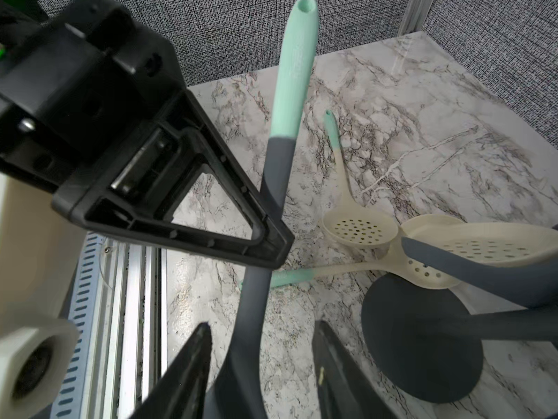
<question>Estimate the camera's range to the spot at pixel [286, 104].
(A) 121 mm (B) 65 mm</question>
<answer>A</answer>
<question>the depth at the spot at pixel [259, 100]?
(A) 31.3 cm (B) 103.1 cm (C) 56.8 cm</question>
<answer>C</answer>
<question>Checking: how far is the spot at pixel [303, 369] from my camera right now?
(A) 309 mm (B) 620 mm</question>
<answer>A</answer>
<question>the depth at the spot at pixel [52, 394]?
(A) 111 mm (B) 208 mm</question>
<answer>A</answer>
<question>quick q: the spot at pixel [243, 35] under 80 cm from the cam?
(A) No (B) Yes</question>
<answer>B</answer>
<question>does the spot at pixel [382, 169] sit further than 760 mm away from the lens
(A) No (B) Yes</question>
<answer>A</answer>
